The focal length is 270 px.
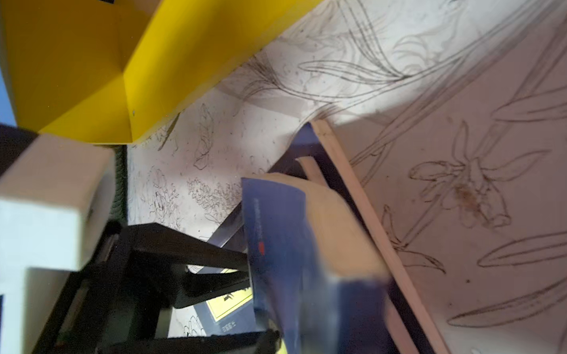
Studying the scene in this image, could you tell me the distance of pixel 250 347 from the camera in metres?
0.127

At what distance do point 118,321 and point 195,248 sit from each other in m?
0.047

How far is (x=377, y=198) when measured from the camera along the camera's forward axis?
0.432 feet

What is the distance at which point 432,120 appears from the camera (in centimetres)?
11.0

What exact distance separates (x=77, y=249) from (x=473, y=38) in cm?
15.1

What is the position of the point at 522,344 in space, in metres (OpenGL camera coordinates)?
(0.089, -0.058, -0.089)

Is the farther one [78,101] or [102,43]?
[102,43]

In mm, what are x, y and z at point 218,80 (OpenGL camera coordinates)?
(-55, 77, -242)

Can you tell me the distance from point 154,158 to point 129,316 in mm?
300

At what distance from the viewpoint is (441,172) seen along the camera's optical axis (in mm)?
108

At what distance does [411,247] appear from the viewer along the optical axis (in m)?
0.120

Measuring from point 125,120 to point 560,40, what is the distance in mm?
486

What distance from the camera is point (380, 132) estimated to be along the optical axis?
128 millimetres

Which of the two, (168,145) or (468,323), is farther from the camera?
(168,145)

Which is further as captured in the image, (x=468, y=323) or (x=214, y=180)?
(x=214, y=180)

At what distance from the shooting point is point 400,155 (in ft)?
0.398

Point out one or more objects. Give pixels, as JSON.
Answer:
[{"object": "cover", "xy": [276, 240]}]

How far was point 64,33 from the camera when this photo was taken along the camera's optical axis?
1.279ft
